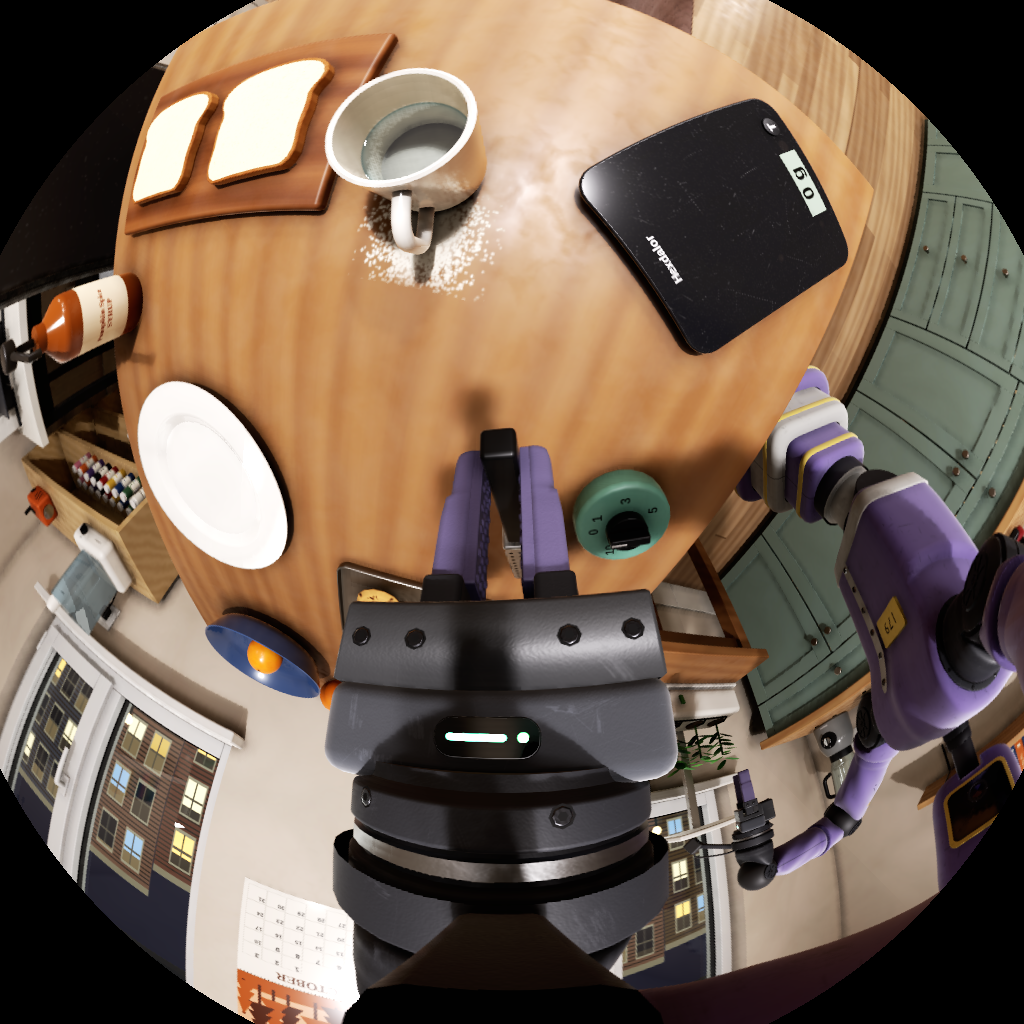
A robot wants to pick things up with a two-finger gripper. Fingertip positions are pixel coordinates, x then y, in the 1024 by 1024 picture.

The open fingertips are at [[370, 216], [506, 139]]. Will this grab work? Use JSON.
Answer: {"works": true}

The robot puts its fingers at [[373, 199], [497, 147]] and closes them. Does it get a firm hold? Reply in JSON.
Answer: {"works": true}

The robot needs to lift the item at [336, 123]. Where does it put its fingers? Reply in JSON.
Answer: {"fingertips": [[357, 198], [493, 120]]}

